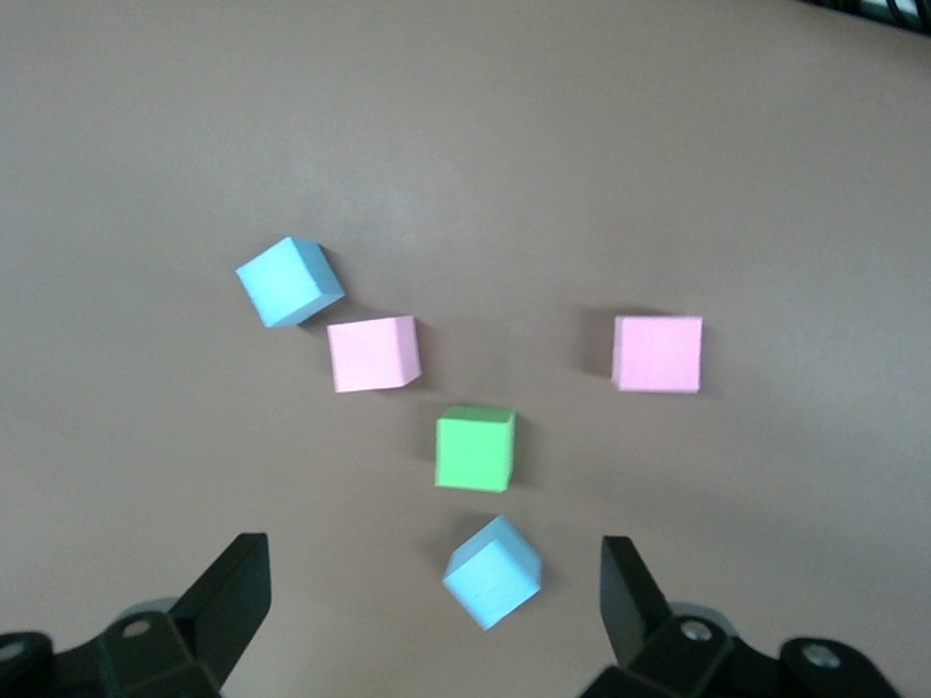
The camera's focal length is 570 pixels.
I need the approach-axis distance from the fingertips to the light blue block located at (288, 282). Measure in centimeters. 34.3 centimeters
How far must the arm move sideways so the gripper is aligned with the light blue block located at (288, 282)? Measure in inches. 5.9 inches left
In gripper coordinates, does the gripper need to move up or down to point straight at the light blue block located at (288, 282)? Up
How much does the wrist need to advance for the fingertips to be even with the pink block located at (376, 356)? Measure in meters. 0.331 meters
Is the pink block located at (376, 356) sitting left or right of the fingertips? Left
